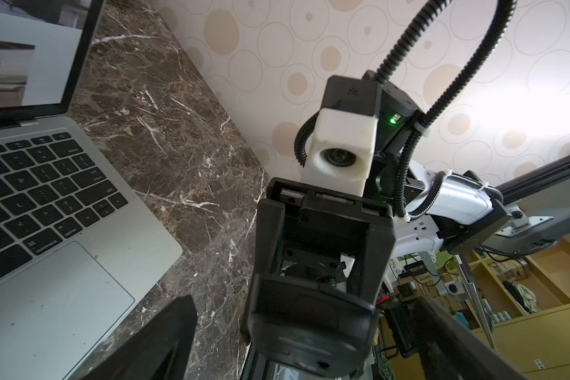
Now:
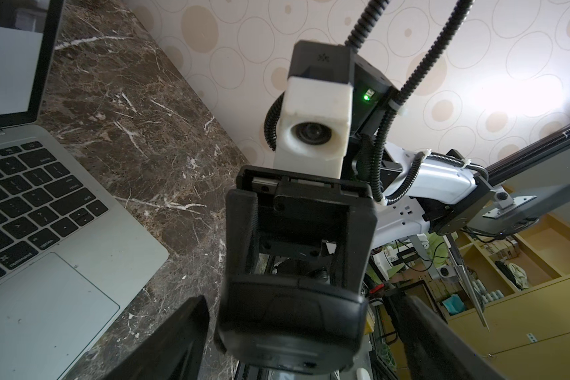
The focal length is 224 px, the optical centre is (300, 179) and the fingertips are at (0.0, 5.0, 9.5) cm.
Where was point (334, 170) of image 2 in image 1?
[357, 189]
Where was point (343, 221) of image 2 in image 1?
[362, 237]
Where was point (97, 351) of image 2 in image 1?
[111, 342]
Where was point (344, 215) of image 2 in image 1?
[364, 232]
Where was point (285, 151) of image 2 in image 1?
[313, 170]
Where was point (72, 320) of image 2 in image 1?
[90, 309]
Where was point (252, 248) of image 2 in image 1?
[277, 253]
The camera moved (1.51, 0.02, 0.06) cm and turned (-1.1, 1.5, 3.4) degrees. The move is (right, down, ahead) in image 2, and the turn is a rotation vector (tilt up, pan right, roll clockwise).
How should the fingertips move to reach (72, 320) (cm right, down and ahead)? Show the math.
In image 1: (90, 309)
Lens distortion: small
With the camera's turn undone = (90, 309) rotated by (1.1, -1.5, -3.4) degrees = (89, 319)
Shift in x = 89 - 72 = 17 px
Pixels from centre = 89 - 300 = -211 px
Depth = (focal length · move right - pixels from centre · move ahead) / shift = (224 · 1.51 - (-211) · 0.06) / 17 = (338.24 - (-12.66)) / 17 = 350.9 / 17 = 20.6 cm
Right of the camera ≈ -21.1 cm
Down from the camera ≈ 12.1 cm
From the fingertips = (right, down, depth) - fingertips = (-21.1, 12.1, 20.6) - (0.0, 5.0, 9.5) = (-21.1, 7.1, 11.1) cm
Would closing now pinch that exact spot? no
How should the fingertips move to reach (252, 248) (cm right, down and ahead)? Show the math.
In image 1: (277, 253)
Lens distortion: small
With the camera's turn undone = (277, 253) rotated by (1.1, -1.5, -3.4) degrees = (276, 250)
Shift in x = 276 - 252 = 24 px
Pixels from centre = 276 - 300 = -24 px
Depth = (focal length · move right - pixels from centre · move ahead) / shift = (224 · 1.51 - (-24) · 0.06) / 24 = (338.24 - (-1.44)) / 24 = 339.68 / 24 = 14.2 cm
Right of the camera ≈ -3.0 cm
Down from the camera ≈ 4.0 cm
From the fingertips = (right, down, depth) - fingertips = (-3.0, 4.0, 14.2) - (0.0, 5.0, 9.5) = (-3.0, -1.0, 4.7) cm
Would closing now pinch that exact spot? no
